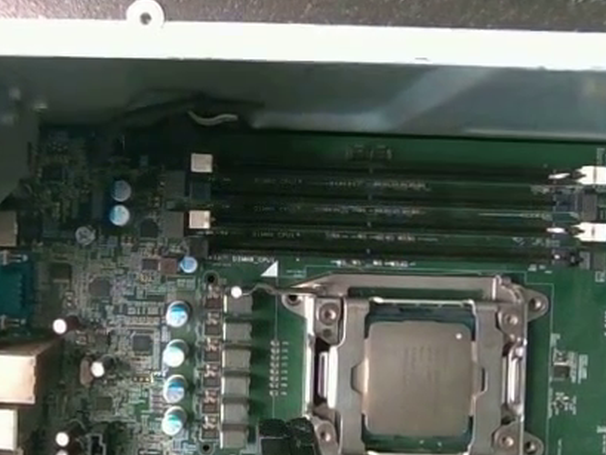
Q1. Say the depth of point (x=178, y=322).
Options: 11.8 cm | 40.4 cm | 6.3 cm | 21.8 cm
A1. 21.8 cm

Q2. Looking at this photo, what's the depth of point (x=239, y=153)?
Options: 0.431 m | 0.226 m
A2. 0.226 m

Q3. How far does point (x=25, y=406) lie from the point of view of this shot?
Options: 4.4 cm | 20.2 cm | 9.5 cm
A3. 20.2 cm

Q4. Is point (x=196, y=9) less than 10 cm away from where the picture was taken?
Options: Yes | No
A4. Yes

